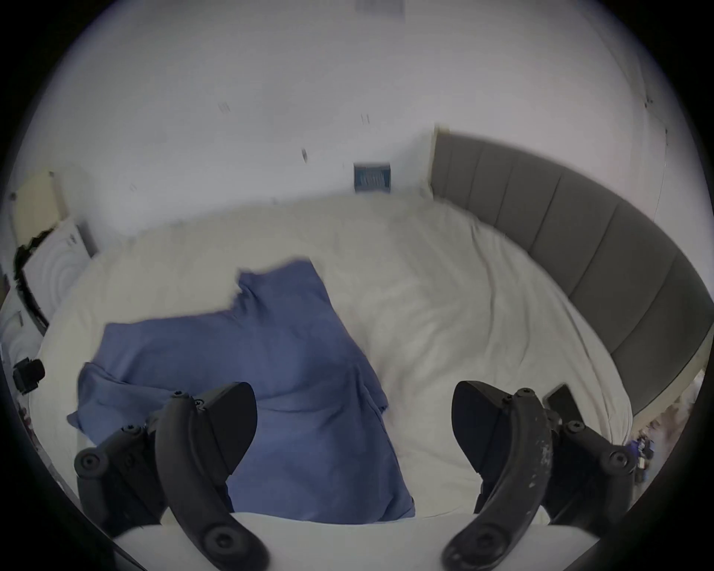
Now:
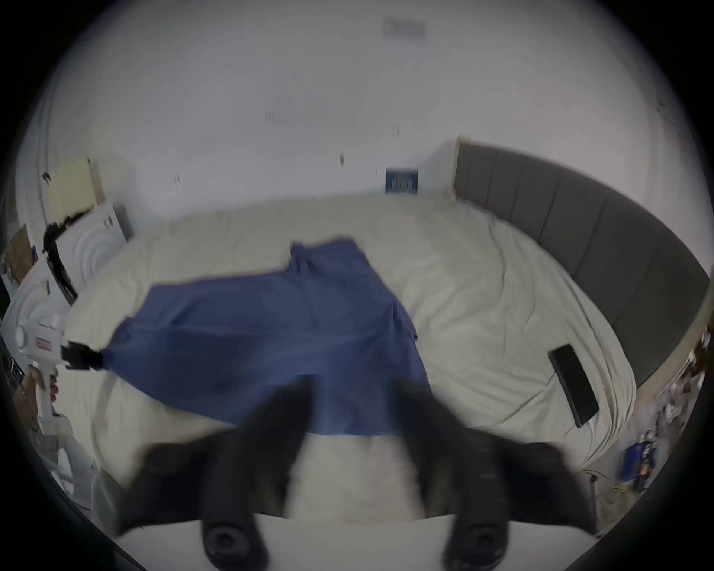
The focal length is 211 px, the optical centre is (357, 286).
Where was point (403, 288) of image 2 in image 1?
[370, 332]
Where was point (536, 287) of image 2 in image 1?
[531, 315]
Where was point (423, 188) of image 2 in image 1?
[396, 185]
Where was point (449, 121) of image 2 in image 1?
[426, 110]
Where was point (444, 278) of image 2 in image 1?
[421, 313]
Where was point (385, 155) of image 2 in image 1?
[353, 149]
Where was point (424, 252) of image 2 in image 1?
[397, 275]
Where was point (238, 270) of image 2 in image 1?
[183, 308]
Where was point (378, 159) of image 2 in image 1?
[345, 153]
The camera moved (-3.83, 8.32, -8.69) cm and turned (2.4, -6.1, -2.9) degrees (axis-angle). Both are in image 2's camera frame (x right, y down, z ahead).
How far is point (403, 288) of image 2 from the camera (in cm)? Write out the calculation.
Same point in image 1: (370, 332)
Lens distortion: small
Without the rotation = (370, 332) rotated by (-2.4, 6.1, 2.9) degrees = (390, 343)
Disparity in y = 343 - 288 = 55 px
Pixels from centre = 343 - 286 = 57 px
Depth = (focal length · move down - pixels from centre · move ahead) / disparity = (211 · 8.32 - 57 · (-8.69)) / 55 = (1755.52 - (-495.33)) / 55 = 2250.85 / 55 = 40.9 cm
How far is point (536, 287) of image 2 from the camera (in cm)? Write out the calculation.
Same point in image 1: (531, 315)
Lens distortion: too large to triangulate
Estimated depth ≈ 36.5 cm
